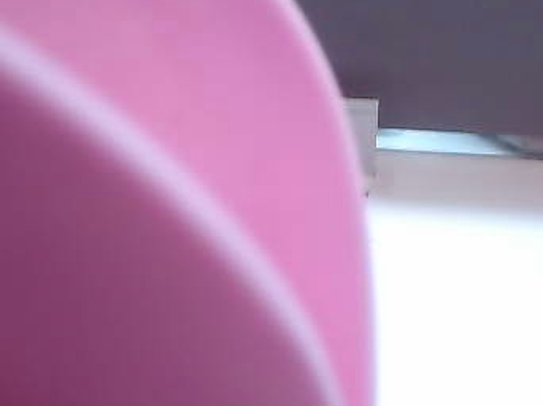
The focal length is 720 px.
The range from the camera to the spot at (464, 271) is 0.41 m.
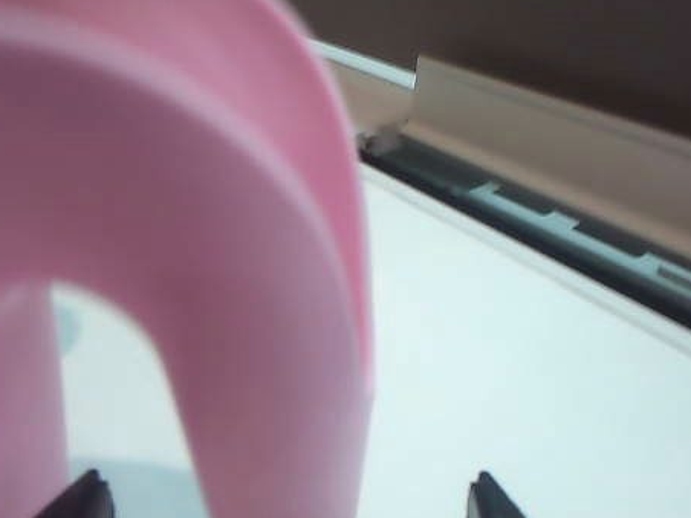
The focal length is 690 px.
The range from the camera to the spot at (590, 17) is 0.49 m.
